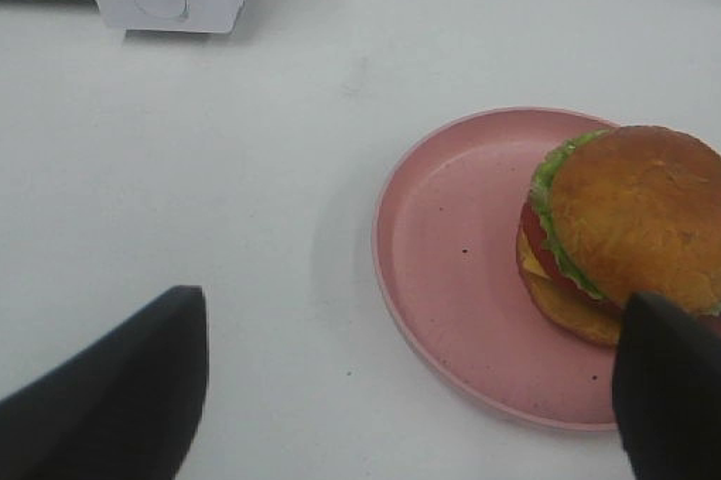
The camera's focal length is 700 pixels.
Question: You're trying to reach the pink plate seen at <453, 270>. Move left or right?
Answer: Right

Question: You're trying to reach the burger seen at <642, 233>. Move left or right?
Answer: Right

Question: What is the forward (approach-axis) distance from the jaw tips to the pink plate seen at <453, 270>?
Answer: 25.4 cm

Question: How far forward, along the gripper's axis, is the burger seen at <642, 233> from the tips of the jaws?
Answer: 18.7 cm

